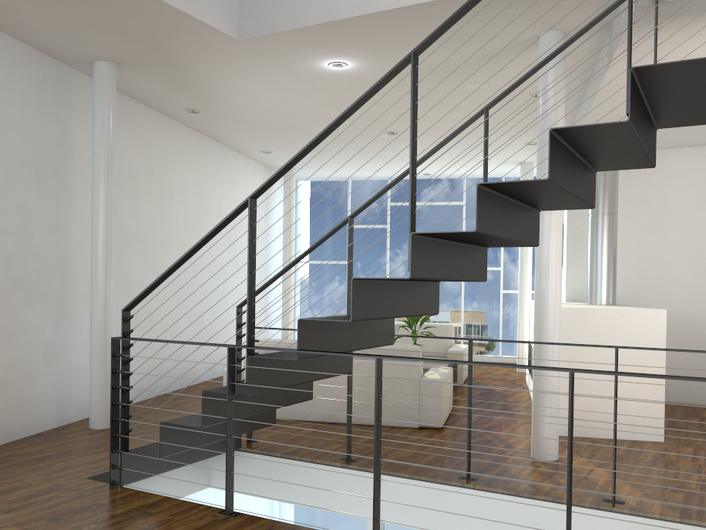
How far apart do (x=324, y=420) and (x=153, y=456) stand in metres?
1.81

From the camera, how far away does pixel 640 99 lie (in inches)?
95.8

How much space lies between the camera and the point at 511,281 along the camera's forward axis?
8911 mm

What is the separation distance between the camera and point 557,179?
2.40 m

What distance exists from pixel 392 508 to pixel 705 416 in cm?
307

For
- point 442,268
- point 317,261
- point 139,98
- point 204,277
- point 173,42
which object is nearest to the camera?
point 442,268

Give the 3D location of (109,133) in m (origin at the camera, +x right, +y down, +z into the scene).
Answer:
(-1.59, -0.86, 4.50)

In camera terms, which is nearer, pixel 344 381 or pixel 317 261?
pixel 344 381

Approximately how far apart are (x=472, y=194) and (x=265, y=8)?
549 centimetres

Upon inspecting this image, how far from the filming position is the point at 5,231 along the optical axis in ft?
13.1

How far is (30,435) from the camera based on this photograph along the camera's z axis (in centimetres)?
420

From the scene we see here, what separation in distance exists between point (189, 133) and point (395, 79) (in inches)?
93.5

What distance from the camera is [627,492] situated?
323 cm

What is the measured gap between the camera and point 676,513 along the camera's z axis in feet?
9.65

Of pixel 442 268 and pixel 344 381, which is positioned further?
pixel 344 381

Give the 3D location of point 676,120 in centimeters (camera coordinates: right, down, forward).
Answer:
(132, -59, 283)

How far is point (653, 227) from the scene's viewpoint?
239 inches

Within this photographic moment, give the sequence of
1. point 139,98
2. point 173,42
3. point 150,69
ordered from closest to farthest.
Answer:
1. point 173,42
2. point 150,69
3. point 139,98

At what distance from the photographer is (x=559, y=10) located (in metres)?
3.60

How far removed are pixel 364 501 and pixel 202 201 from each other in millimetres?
3877

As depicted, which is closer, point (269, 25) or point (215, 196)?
point (269, 25)

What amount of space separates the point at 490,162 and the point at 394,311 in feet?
17.5

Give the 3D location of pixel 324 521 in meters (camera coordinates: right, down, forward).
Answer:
(-0.39, 3.50, 9.18)
